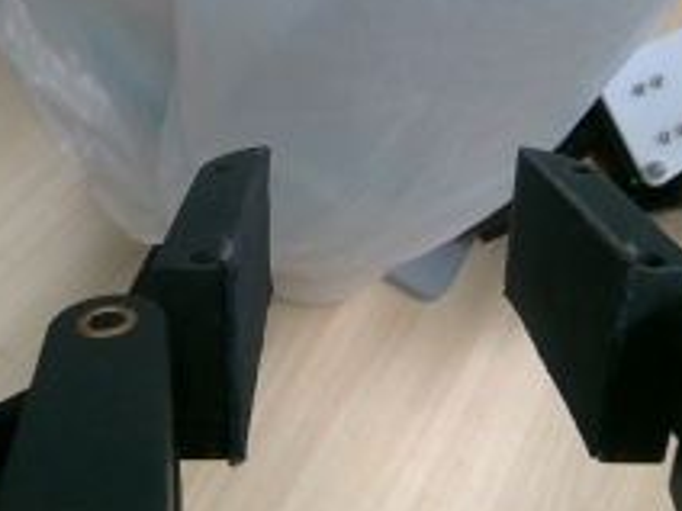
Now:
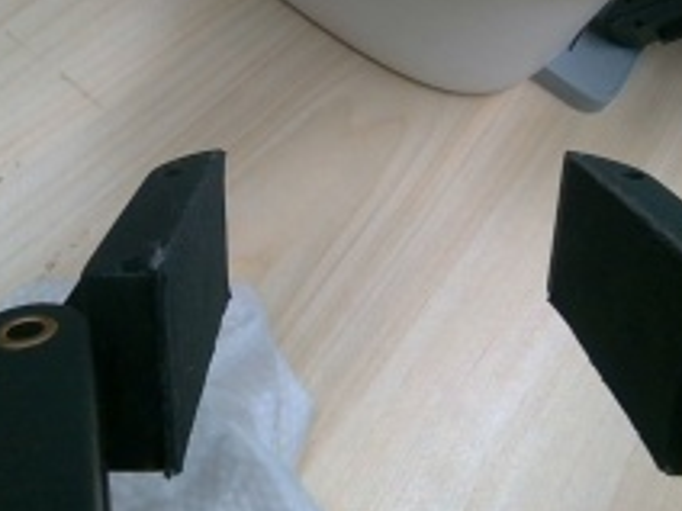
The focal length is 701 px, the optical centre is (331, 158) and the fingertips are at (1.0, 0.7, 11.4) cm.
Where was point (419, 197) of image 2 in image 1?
[280, 406]
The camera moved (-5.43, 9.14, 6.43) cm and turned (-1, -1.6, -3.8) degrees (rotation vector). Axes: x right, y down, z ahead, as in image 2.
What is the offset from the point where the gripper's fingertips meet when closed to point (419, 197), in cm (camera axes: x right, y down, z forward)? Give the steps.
In image 1: (280, 406)
Lens distortion: small
Corrected for the turn = (280, 406) rotated by (1, 1.6, 3.8) degrees = (284, 389)
Parallax in y = 389 - 197 = 192 px
Pixels from centre = 389 - 158 = 231 px
Depth = (focal length · move down - pixels from centre · move ahead) / parallax = (701 · 9.14 - 231 · 6.43) / 192 = (6407.14 - 1485.33) / 192 = 4921.81 / 192 = 25.6 cm
Right of the camera = (x - centre x) · depth / focal length = (419 - 331) · 25.6 / 701 = 3.2 cm
Down from the camera = (y - centre y) · depth / focal length = (197 - 158) · 25.6 / 701 = 1.4 cm
From the fingertips = (right, down, depth) - fingertips = (3.2, 1.4, 25.6) - (1.0, 0.7, 11.4) = (2.2, 0.7, 14.2) cm
Between the fingers? no
